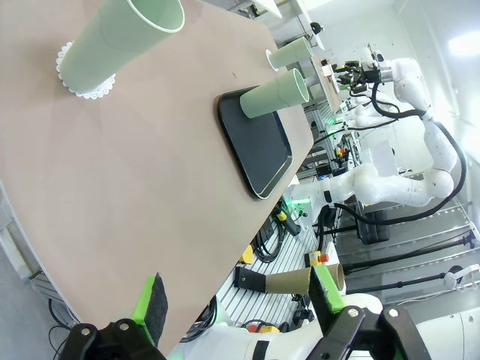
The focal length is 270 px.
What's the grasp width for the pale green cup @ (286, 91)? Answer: 69 millimetres
